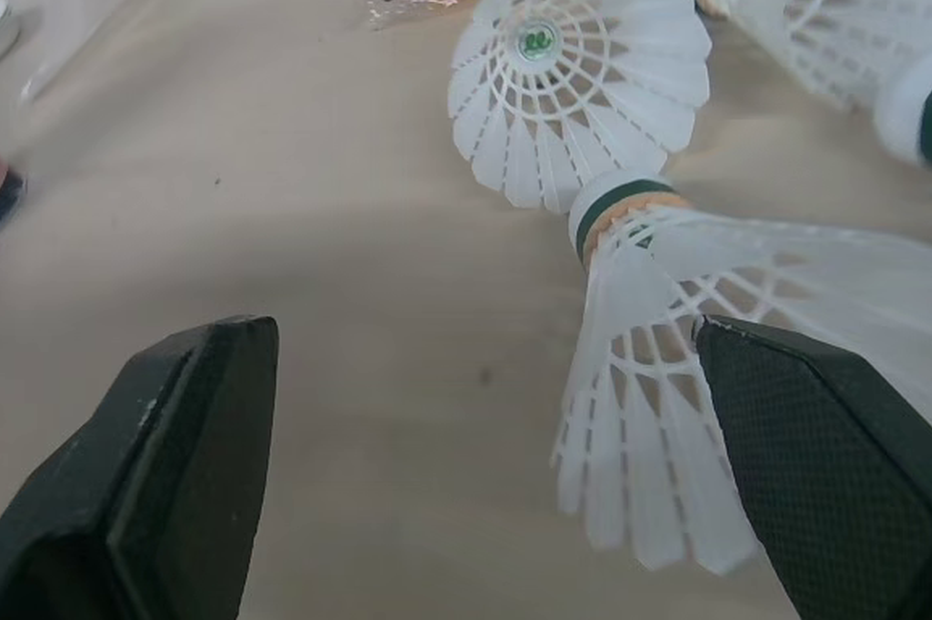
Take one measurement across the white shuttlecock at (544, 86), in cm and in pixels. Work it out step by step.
Real size ≈ 7.2 cm
Edge pixels: (455, 126), (699, 19)
Size in the image = sqrt((699 - 455)^2 + (126 - 19)^2) = 266 px
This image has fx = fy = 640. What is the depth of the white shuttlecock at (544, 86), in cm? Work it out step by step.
Depth = focal length * real size / size in the image = 640 * 7.2 / 266 = 17.3 cm
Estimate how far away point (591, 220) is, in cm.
14.2
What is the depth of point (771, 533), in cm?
7.8
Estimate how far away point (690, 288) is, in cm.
12.6
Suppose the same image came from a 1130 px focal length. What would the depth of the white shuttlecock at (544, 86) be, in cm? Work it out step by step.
Depth = focal length * real size / size in the image = 1130 * 7.2 / 266 = 30.6 cm
